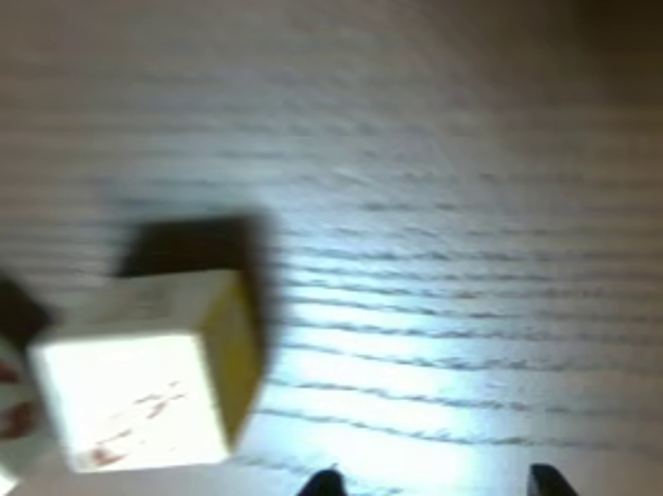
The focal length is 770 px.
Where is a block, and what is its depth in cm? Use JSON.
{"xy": [146, 356], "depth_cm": 13.9}
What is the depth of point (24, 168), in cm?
15.9
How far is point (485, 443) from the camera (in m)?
0.178
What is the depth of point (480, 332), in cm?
16.7
